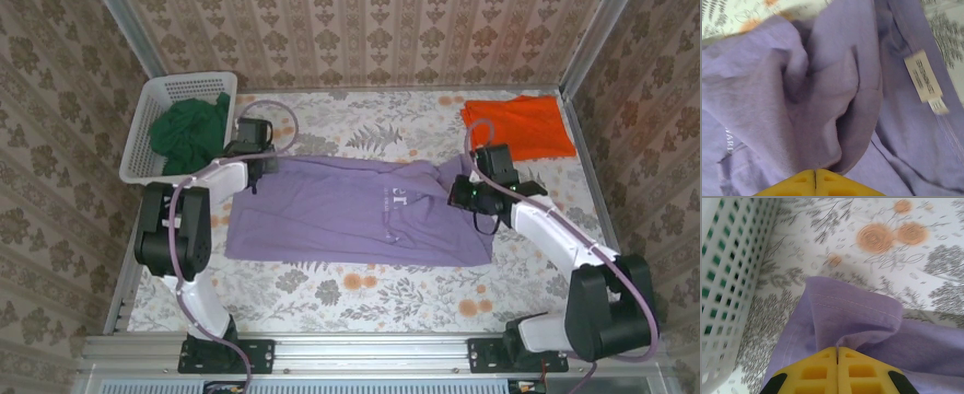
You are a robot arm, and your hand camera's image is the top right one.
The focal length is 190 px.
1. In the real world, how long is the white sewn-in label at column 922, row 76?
4 cm
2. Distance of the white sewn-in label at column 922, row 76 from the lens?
16 cm
